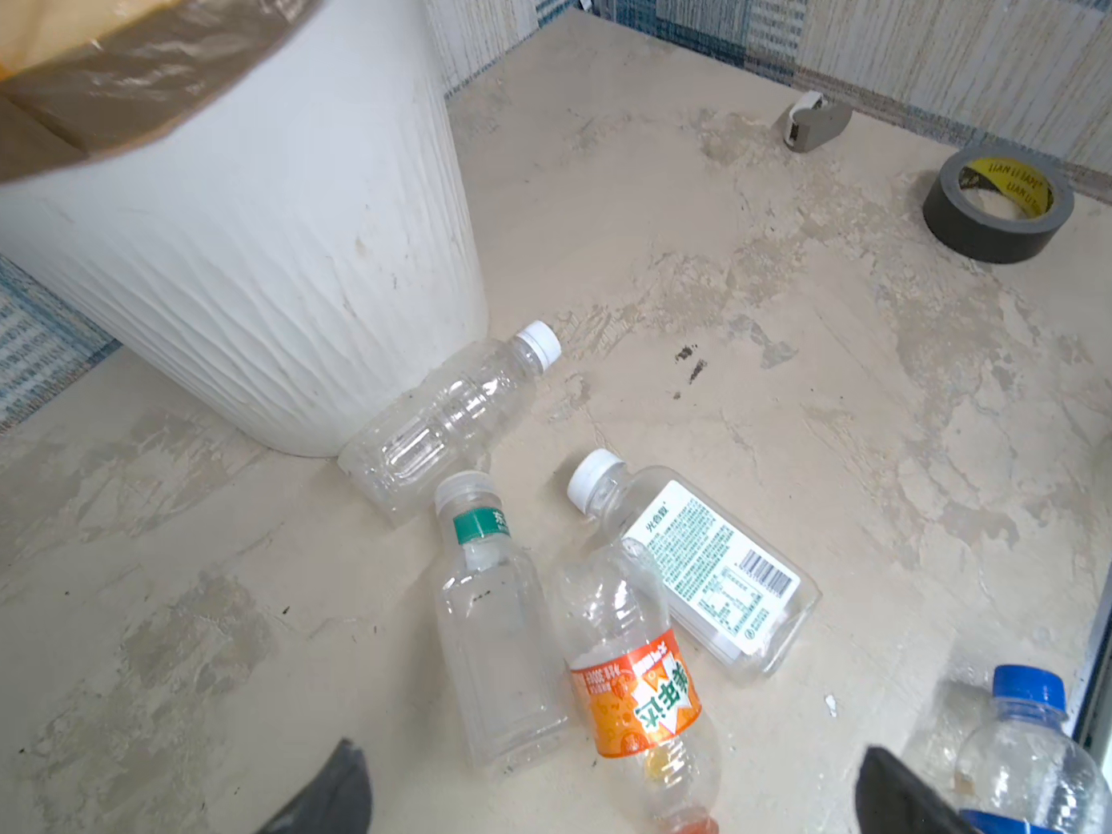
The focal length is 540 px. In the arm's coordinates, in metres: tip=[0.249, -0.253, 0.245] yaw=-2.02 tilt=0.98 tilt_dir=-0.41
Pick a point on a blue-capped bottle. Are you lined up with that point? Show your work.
Blue-capped bottle: pixel (1034, 795)
Spot straight below the gripper: (630, 784)
Error right in the picture: about 0.183 m
Error up in the picture: about -0.005 m
Picture right, in the arm's axes = (cos(yaw), sin(yaw)) = (cos(-2.02), sin(-2.02)) = (-0.434, -0.901)
Picture up, in the arm's axes = (-sin(yaw), cos(yaw)) = (0.901, -0.434)
Move = error right * picture right + error up * picture up = 0.183 * (-0.434, -0.901) + (-0.005) * (0.901, -0.434) = (-0.084, -0.163) m
Goal = tip + move = (0.249, -0.253) + (-0.084, -0.163) = (0.165, -0.416) m
Distance to move = sqrt((-0.084)^2 + (-0.163)^2) = 0.183 m
Lined up (within 0.02 m)? 0.183 >= 0.02, so no
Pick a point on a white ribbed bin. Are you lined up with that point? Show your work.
White ribbed bin: pixel (265, 248)
Spot straight below the gripper: (630, 784)
Error right in the picture: about -0.157 m
Error up in the picture: about 0.197 m
Picture right, in the arm's axes = (cos(yaw), sin(yaw)) = (cos(-2.02), sin(-2.02)) = (-0.434, -0.901)
Picture up, in the arm's axes = (-sin(yaw), cos(yaw)) = (0.901, -0.434)
Move = error right * picture right + error up * picture up = -0.157 * (-0.434, -0.901) + 0.197 * (0.901, -0.434) = (0.246, 0.056) m
Goal = tip + move = (0.249, -0.253) + (0.246, 0.056) = (0.495, -0.197) m
Distance to move = sqrt(0.246^2 + 0.056^2) = 0.252 m
Lined up (within 0.02 m)? 0.252 >= 0.02, so no
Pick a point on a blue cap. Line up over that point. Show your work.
Blue cap: pixel (1034, 685)
Spot straight below the gripper: (630, 784)
Error right in the picture: about 0.205 m
Error up in the picture: about 0.039 m
Picture right, in the arm's axes = (cos(yaw), sin(yaw)) = (cos(-2.02), sin(-2.02)) = (-0.434, -0.901)
Picture up, in the arm's axes = (-sin(yaw), cos(yaw)) = (0.901, -0.434)
Move = error right * picture right + error up * picture up = 0.205 * (-0.434, -0.901) + 0.039 * (0.901, -0.434) = (-0.054, -0.202) m
Goal = tip + move = (0.249, -0.253) + (-0.054, -0.202) = (0.195, -0.455) m
Distance to move = sqrt((-0.054)^2 + (-0.202)^2) = 0.209 m
Already lined up (within 0.02 m)? 0.209 >= 0.02, so no
